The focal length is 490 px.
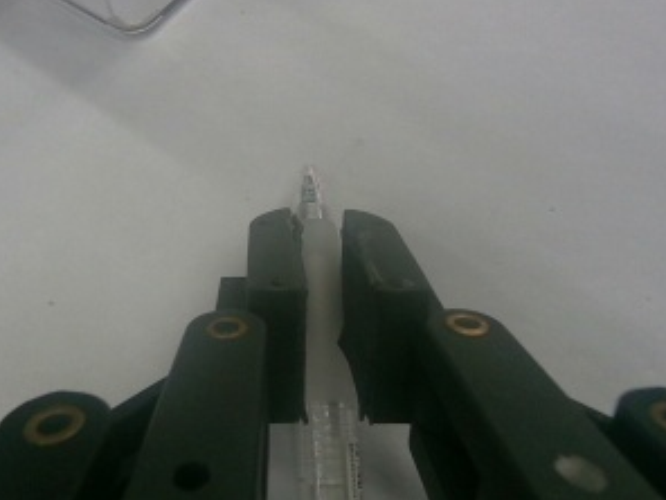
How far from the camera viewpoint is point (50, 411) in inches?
2.23

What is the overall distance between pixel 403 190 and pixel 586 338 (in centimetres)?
5.3

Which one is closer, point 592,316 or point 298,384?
point 298,384

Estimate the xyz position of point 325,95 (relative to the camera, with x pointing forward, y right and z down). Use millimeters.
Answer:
(134, -2, -42)

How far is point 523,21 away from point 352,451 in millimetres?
132

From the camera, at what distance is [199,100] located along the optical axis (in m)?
0.131

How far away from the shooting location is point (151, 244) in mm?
114

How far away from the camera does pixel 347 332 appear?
0.090 m

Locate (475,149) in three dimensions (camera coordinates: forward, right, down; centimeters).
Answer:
(13.1, 3.7, -2.6)

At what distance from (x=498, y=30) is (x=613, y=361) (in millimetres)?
96

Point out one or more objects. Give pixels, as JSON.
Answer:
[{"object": "thin clear pen", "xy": [322, 325]}, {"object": "clear organizer", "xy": [120, 5]}]

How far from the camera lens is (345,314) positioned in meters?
0.092

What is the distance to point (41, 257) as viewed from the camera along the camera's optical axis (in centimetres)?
11.0

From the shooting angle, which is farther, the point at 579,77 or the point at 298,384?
the point at 579,77

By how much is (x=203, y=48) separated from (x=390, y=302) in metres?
0.101

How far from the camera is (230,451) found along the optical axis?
2.01 inches

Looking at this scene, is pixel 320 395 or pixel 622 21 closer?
pixel 320 395

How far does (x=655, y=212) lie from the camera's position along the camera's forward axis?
128 mm
